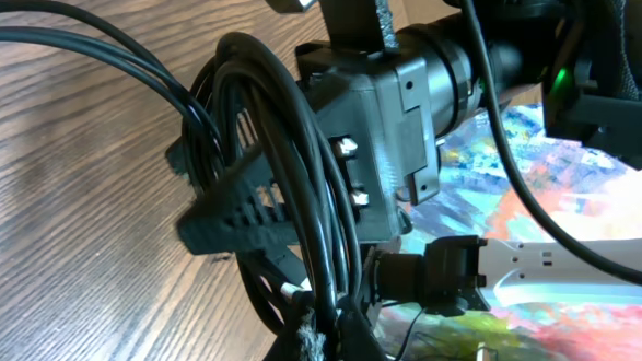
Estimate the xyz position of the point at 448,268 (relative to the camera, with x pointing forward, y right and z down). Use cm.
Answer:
(39.8, 14.6, 10.0)

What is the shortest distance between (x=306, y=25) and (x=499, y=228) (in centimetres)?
90.2

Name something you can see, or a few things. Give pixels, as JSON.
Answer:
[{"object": "cords", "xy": [311, 195]}]

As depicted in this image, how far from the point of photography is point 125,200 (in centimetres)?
23.2

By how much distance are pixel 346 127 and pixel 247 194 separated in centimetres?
4.0

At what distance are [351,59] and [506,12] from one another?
0.269 ft

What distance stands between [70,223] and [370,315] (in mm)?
347

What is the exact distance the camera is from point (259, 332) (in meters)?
0.327

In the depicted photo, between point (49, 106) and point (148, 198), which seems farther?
point (148, 198)

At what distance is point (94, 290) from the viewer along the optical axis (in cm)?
21.3

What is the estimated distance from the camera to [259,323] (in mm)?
328

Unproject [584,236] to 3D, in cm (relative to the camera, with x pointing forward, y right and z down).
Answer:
(97.4, 74.9, 16.0)

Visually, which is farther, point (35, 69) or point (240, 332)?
point (240, 332)

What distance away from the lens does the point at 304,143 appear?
0.296 feet

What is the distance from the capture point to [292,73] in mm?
397

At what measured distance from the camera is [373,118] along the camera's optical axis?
0.121 metres

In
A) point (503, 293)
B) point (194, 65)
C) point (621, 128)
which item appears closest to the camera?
point (621, 128)

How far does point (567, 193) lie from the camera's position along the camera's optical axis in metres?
0.916
